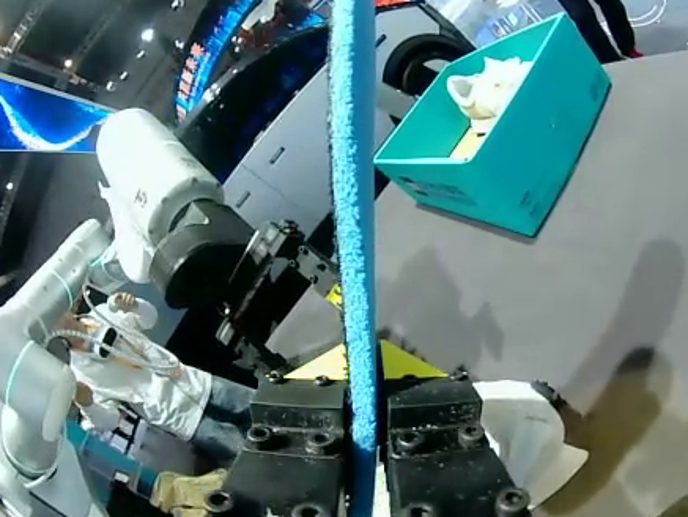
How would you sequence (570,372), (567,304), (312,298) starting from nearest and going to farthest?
(570,372)
(567,304)
(312,298)

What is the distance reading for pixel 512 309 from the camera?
34.0cm

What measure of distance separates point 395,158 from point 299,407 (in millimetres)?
648

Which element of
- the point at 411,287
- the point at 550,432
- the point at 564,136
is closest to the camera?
the point at 550,432

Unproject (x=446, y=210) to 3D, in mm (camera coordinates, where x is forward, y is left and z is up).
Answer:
(569, -181, 84)

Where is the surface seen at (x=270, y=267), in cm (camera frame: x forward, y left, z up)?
(27.1, 6.1, -0.8)

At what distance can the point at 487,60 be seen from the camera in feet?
1.55

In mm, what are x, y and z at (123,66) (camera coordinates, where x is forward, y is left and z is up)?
(4358, 4134, 3309)

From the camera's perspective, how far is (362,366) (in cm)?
7.8

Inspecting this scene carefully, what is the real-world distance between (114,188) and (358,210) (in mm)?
357

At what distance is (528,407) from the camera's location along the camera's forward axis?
0.572ft

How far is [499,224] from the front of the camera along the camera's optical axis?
1.386 feet

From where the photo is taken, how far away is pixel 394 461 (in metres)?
0.07

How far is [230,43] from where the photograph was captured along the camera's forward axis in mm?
4930

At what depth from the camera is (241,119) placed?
7.872 feet

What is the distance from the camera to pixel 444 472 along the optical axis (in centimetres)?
6.1

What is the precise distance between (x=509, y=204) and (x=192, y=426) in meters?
1.49

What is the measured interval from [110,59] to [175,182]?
633.0 cm

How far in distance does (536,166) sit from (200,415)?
1524 millimetres

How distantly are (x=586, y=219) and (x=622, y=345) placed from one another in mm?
162

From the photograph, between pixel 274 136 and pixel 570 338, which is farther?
pixel 274 136

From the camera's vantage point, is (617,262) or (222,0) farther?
(222,0)

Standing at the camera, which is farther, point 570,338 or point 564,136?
point 564,136
